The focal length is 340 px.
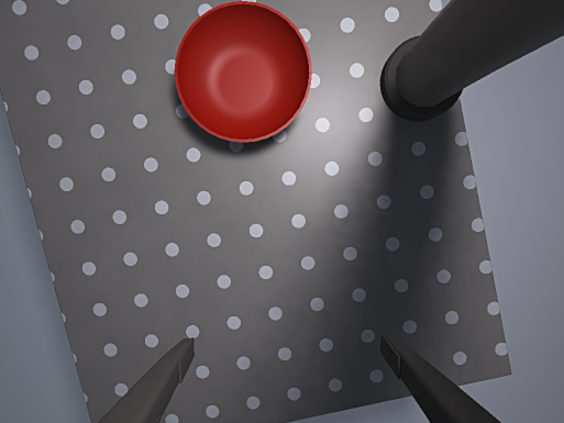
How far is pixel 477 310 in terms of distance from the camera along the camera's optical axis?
1.351ft

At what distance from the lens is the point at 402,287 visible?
0.41m

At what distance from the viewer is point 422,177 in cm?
40.7

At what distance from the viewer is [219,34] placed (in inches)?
15.13

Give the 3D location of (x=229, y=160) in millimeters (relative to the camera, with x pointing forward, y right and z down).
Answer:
(404, -63, -59)

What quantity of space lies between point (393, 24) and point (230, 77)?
0.645ft

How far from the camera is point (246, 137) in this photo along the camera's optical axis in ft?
1.23

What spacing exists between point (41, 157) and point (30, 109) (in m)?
0.06

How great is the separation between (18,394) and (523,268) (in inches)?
65.09

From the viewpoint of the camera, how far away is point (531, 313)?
1068 mm

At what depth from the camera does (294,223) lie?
407 millimetres

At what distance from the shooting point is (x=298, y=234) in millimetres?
407

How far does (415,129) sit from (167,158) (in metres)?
0.29

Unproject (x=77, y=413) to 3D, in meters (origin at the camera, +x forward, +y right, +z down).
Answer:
(1.065, -0.660, 0.653)
